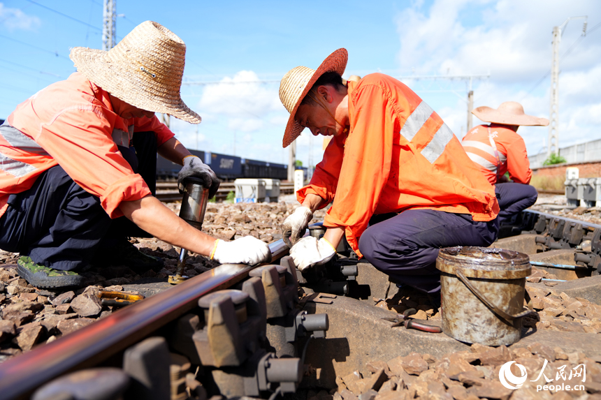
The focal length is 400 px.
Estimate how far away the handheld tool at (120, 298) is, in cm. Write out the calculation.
Edges: (97, 294), (144, 297)
Actual span across the line of sight ≈ 26.3 cm
Span in pixels = √((144 - 97)² + (297 - 294)²) = 47 px
Distance from the camera = focal length · actual span / span in pixels = 400 · 26.3 / 47 = 223.8 cm
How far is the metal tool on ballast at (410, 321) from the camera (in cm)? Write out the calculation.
Edges: (384, 319), (440, 327)
Actual span across the line of sight ≈ 29.4 cm
Span in pixels = √((440 - 384)² + (327 - 319)²) = 57 px
Distance from the camera = focal length · actual span / span in pixels = 400 · 29.4 / 57 = 206.3 cm
